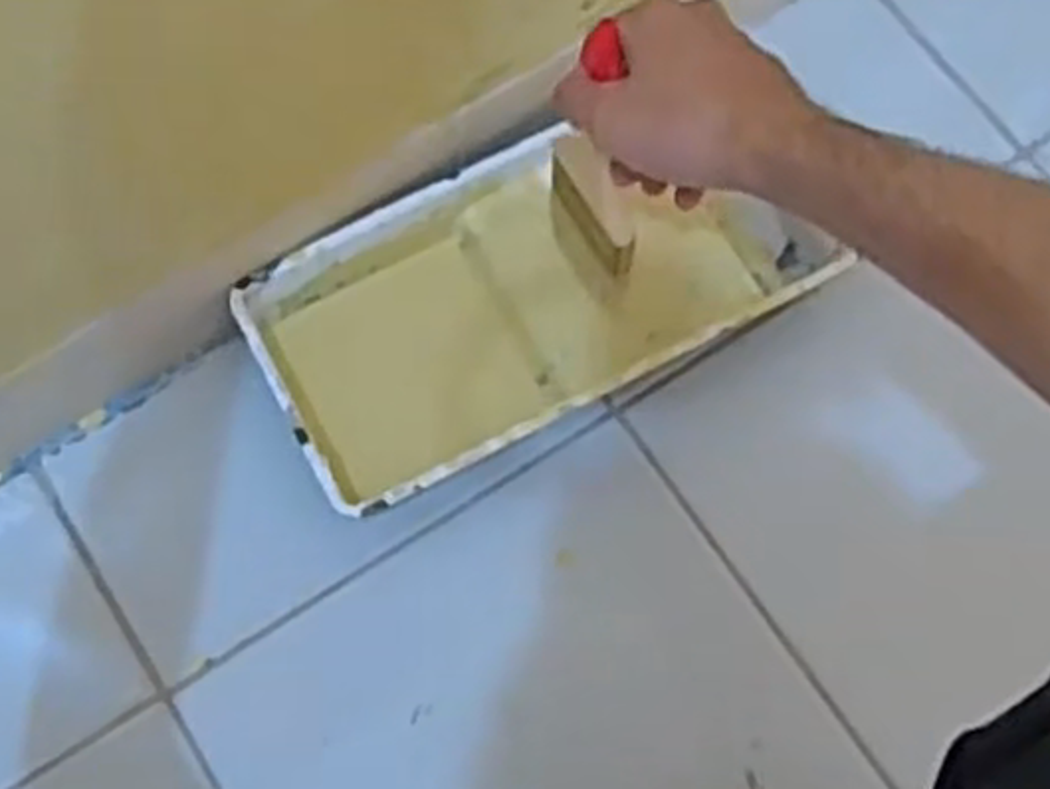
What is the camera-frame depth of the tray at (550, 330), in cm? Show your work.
Edge pixels: (326, 499), (837, 244)
Physical size across the line of sight ≈ 33.2 cm
Size in the image = √((837 - 326)² + (499 - 244)²) = 571 px
Focal length ≈ 1390 px
Depth = focal length × physical size / size in the image = 1390 × 33.2 / 571 = 80.8 cm
